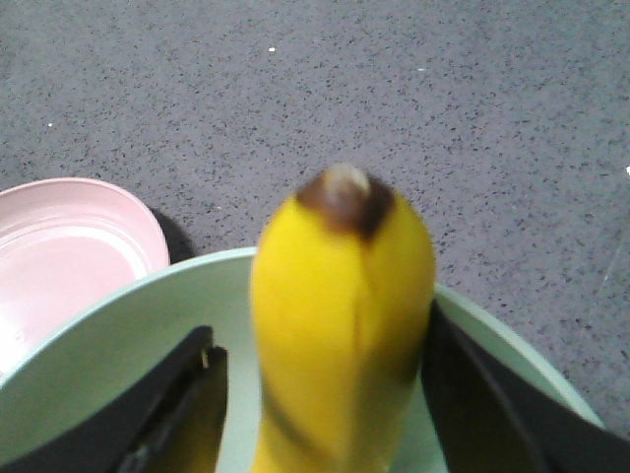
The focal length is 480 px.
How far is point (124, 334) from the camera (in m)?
0.171
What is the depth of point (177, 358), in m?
0.095
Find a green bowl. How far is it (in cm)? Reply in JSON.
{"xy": [108, 347], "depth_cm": 17.0}
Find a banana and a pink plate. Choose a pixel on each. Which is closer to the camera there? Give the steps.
Banana: at (345, 265), depth ≈ 8.7 cm
Pink plate: at (80, 238), depth ≈ 31.1 cm
Depths: 8.7 < 31.1
Closer: banana
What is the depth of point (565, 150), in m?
0.290
